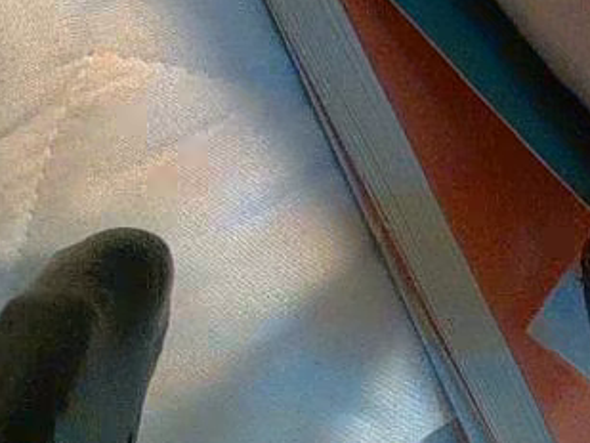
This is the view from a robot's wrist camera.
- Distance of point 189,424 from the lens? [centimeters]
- 13.4 cm from the camera.
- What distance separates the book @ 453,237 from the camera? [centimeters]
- About 11.7 cm from the camera.
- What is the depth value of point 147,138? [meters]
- The camera is 0.118 m from point 147,138.
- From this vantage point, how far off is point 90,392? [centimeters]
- Estimated at 7.2 cm.
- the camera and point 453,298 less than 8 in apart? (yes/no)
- yes
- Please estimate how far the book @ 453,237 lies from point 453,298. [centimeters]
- Best guess: 1.2 cm.
